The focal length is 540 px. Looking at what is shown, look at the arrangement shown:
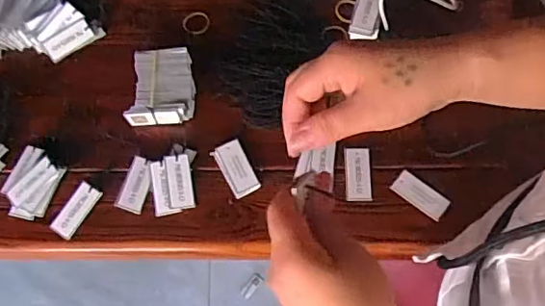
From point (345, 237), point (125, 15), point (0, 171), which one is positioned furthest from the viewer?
point (125, 15)

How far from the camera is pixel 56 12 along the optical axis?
63.3cm

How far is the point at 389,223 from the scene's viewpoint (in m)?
0.53

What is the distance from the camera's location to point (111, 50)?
2.107 ft

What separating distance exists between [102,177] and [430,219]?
1.137 ft

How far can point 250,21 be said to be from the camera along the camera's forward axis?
636 millimetres

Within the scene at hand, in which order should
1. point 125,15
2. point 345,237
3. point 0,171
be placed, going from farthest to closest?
1. point 125,15
2. point 0,171
3. point 345,237

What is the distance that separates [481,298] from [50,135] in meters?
0.47

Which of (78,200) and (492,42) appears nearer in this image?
(492,42)

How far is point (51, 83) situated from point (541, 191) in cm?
52.5

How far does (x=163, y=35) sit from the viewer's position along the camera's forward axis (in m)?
0.64

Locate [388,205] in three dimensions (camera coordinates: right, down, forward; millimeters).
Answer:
(117, 53, 541)

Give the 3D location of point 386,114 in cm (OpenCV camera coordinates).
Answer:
(7.0, -2.3, 32.7)

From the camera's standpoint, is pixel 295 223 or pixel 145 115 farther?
pixel 145 115

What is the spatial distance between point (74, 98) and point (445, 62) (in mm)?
441

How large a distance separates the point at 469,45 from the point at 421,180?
24.4 cm

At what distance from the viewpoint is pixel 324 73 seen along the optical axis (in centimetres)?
33.9

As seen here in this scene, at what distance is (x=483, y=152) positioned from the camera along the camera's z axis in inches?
21.23

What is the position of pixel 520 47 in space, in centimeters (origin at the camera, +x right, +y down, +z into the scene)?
(14.7, -6.3, 31.8)

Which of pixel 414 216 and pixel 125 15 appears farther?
pixel 125 15

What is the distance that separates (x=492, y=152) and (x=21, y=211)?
1.607ft

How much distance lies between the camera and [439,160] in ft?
1.79

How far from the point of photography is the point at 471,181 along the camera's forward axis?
537 millimetres
